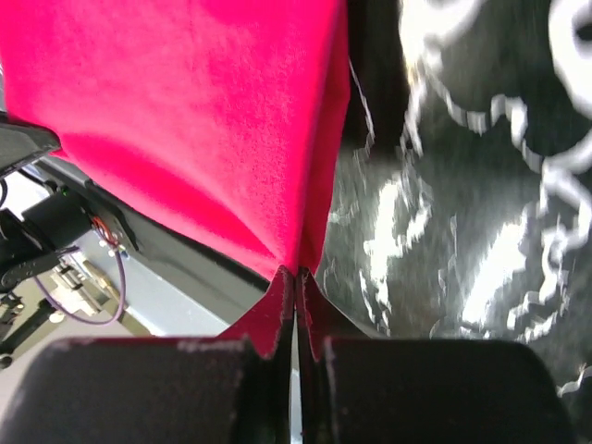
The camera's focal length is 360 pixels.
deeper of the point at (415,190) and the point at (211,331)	point at (211,331)
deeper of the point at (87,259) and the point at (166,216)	point at (87,259)
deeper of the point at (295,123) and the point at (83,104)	point at (83,104)
